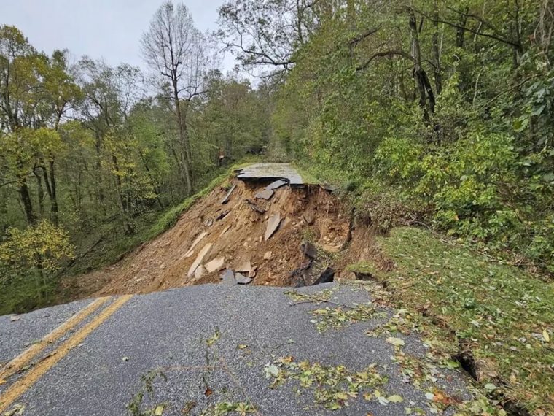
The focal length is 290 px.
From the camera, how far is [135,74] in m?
16.6

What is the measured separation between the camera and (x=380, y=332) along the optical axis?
2.44m

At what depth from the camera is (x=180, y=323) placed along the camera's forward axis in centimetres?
269

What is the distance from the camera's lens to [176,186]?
21.8 meters

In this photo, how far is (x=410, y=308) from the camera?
280cm

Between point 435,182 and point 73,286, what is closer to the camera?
point 435,182

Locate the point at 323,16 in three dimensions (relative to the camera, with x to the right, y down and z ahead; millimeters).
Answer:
(1460, -6037, 9057)

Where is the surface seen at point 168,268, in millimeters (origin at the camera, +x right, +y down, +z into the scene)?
(-3387, 1879, 8976)

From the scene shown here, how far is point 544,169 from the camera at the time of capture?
4287 mm

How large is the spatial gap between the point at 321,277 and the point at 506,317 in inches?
136

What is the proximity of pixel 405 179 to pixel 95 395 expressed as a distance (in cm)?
599

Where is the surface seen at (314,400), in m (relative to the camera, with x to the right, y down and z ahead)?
(0.22, 1.15, 1.71)

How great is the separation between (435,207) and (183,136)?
15001 mm

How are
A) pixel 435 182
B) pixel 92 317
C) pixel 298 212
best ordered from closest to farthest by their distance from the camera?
pixel 92 317, pixel 435 182, pixel 298 212

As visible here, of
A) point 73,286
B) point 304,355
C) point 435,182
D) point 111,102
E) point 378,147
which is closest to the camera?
point 304,355

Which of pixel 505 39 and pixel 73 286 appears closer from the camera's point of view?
pixel 505 39

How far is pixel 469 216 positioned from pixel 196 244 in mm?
7479

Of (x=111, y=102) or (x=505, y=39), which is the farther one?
(x=111, y=102)

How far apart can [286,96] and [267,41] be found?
2.48 meters

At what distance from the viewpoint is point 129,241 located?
45.9ft

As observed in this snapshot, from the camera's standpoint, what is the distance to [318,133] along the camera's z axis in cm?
1030

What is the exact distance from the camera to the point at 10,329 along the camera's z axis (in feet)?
8.90

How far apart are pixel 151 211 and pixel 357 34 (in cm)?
1593
